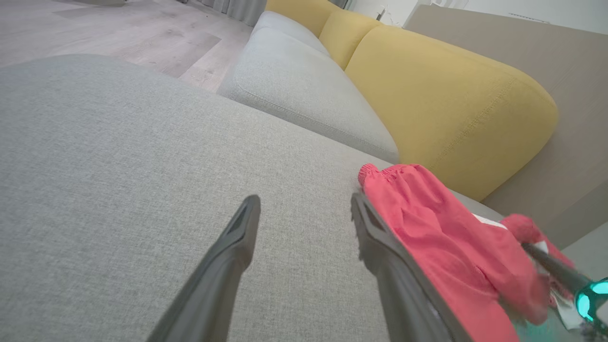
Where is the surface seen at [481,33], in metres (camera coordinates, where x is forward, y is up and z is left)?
(1.007, 0.669, -0.803)

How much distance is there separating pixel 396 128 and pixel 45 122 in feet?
2.905

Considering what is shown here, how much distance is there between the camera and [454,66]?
0.706 metres

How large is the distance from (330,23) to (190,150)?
96.73 inches

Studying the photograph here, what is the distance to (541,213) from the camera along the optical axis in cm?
65.1

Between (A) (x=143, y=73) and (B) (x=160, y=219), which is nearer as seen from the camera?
(B) (x=160, y=219)

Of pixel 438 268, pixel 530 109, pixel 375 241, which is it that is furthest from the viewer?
pixel 530 109

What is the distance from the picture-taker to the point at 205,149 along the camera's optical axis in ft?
0.837

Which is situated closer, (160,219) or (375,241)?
(375,241)

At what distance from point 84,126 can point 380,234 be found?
27.9cm

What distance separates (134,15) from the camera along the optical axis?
1542 millimetres

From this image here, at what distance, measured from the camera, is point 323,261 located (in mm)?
213

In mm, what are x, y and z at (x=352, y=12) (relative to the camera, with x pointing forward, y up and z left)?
(1851, 1371, -395)

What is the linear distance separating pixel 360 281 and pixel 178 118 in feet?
0.903

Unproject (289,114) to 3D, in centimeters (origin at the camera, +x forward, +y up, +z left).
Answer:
(58.6, 16.8, 3.6)

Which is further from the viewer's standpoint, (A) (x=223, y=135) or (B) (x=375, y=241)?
(A) (x=223, y=135)

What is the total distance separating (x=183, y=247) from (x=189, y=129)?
156 millimetres

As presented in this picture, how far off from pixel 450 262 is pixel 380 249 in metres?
0.226

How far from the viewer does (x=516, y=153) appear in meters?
0.654

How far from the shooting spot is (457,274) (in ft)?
0.805

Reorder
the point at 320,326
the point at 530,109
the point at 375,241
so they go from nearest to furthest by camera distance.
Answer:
the point at 375,241 < the point at 320,326 < the point at 530,109

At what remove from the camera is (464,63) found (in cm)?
68.5

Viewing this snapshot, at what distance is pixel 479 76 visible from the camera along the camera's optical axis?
0.621 m
